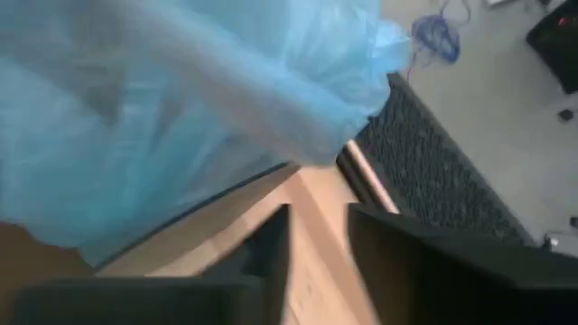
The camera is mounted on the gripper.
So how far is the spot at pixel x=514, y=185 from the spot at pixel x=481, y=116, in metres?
0.386 metres

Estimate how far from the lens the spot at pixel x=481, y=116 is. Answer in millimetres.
It's 1532 millimetres away.

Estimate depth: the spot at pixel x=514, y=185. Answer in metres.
That's 1.437 metres.

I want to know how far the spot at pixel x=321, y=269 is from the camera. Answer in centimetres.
Looks like 34.1 centimetres.

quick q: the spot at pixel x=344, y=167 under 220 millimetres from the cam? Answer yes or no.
No

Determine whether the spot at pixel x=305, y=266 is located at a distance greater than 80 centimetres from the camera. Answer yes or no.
No

